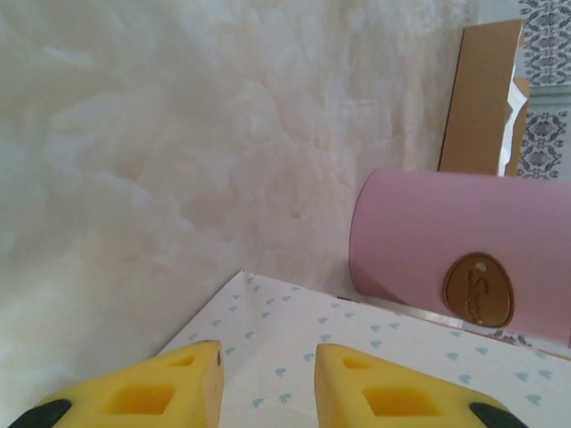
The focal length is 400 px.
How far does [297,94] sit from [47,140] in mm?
133

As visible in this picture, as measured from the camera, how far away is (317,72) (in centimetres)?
22.6

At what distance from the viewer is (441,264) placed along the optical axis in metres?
0.252

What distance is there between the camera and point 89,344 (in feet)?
0.423

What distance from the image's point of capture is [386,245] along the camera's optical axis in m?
0.272

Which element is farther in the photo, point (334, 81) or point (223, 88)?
point (334, 81)

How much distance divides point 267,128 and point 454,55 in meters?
0.359

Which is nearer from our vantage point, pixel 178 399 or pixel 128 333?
pixel 178 399

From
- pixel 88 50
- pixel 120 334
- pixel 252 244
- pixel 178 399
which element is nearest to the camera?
pixel 178 399

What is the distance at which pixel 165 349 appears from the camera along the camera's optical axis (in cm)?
15.4

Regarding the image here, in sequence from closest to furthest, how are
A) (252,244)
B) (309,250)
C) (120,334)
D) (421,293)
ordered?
(120,334), (252,244), (309,250), (421,293)

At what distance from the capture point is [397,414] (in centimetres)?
7.2

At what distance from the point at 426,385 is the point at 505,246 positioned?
191 millimetres

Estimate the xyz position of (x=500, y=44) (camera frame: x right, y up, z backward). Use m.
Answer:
(0.239, 0.188, -0.448)

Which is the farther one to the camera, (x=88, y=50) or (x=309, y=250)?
(x=309, y=250)

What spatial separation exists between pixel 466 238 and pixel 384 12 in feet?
0.567

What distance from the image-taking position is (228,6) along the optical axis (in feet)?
0.536

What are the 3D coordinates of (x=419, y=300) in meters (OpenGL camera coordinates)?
(0.092, -0.059, -0.274)

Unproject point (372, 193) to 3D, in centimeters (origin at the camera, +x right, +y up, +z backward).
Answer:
(6.3, 1.5, -28.9)

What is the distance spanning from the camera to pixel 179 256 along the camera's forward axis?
157 millimetres

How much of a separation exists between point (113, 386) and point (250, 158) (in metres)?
0.132

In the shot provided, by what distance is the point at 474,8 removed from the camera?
0.503 metres

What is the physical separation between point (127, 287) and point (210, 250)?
0.042 metres
